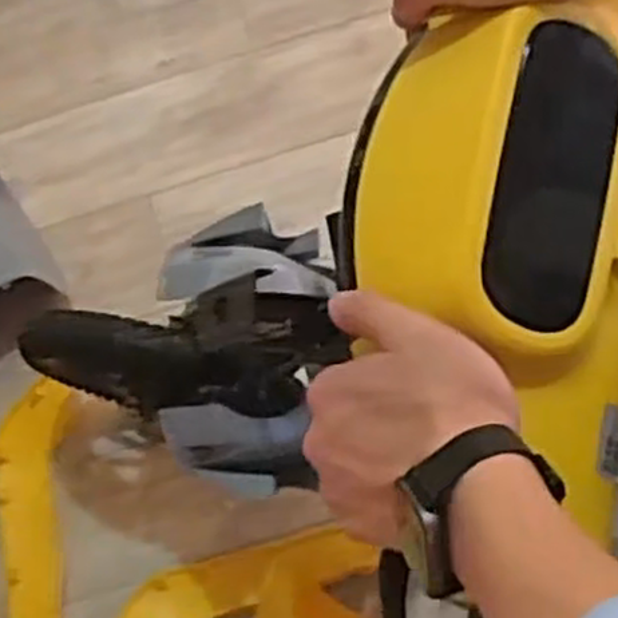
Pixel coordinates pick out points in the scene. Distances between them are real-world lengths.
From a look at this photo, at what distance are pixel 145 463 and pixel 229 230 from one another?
1.917 ft

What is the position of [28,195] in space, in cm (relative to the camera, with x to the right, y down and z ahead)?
(-45.0, -17.7, 164.8)

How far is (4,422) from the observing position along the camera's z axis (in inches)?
57.97

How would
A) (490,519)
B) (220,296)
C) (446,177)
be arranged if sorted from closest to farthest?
(490,519) → (446,177) → (220,296)

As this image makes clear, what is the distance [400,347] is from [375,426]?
0.119 ft

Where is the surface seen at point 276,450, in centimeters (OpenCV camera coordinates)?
(-3.2, 14.0, 97.9)

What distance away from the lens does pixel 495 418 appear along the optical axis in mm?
423

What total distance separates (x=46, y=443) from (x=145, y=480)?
0.15m

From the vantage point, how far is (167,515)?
4.797 ft

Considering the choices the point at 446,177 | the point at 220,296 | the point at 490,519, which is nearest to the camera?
the point at 490,519

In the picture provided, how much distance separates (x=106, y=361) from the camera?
1.22 meters

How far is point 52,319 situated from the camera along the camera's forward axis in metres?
1.19

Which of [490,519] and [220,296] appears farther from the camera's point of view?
[220,296]

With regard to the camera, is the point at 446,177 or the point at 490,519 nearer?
the point at 490,519

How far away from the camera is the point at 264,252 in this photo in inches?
39.99

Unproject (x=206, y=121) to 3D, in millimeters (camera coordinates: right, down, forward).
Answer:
(-169, -305, 1711)

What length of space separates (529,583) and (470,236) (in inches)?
6.52

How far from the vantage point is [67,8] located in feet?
6.02

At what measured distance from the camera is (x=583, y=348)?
463mm

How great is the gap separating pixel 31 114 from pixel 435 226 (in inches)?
54.76

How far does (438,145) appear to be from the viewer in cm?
47.4

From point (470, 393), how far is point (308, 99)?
1.35 m
